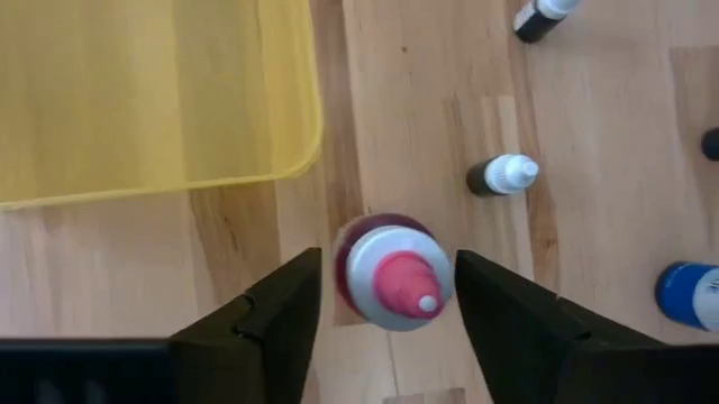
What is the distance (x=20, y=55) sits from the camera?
17.7 cm

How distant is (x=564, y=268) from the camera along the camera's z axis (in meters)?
0.195

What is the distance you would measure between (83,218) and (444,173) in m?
0.183

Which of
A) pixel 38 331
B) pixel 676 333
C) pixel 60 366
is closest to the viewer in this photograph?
pixel 60 366

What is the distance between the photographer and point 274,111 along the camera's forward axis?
7.29 inches

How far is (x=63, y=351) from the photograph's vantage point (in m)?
0.035

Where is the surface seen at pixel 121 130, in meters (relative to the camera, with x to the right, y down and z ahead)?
(-0.119, -0.037, 0.179)

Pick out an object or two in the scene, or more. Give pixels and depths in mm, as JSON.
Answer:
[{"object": "upright pink-capped bottle", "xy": [391, 279], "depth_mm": 85}]

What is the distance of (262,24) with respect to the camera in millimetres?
187

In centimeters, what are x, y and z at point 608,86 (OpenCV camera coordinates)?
(13.7, -6.6, 20.1)

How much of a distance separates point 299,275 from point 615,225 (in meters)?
0.190

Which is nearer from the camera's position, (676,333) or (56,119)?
(56,119)

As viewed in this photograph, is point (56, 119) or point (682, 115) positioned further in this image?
point (682, 115)

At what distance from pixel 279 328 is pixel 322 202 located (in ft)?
0.406

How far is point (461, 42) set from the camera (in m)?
0.196

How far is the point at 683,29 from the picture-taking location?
0.205m

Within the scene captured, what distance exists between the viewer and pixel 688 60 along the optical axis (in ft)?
0.670

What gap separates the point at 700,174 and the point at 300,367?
0.242m
